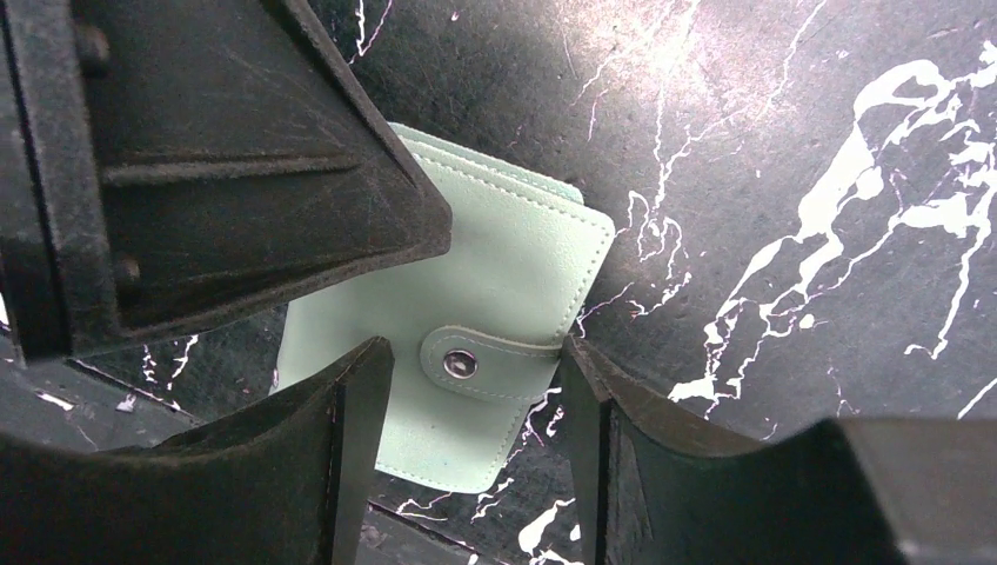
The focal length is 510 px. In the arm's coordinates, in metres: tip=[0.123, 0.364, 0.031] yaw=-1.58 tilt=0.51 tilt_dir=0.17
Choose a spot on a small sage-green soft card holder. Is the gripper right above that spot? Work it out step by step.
Small sage-green soft card holder: pixel (506, 260)
Where the gripper would land: (472, 348)
Offset right in the picture ≈ 0.010 m
Offset up in the picture ≈ 0.027 m
Picture right, in the arm's axes = (cos(yaw), sin(yaw)) = (cos(-1.58), sin(-1.58)) = (-0.009, -1.000)
Picture up, in the arm's axes = (-sin(yaw), cos(yaw)) = (1.000, -0.009)
Move = offset right × picture right + offset up × picture up = 0.010 × (-0.009, -1.000) + 0.027 × (1.000, -0.009) = (0.027, -0.010) m
New position = tip + move = (0.123, 0.364) + (0.027, -0.010) = (0.150, 0.354) m
Length of the move = √(0.027² + (-0.010)²) = 0.029 m
Lined up (within 0.02 m)? 0.029 ≥ 0.02, so no
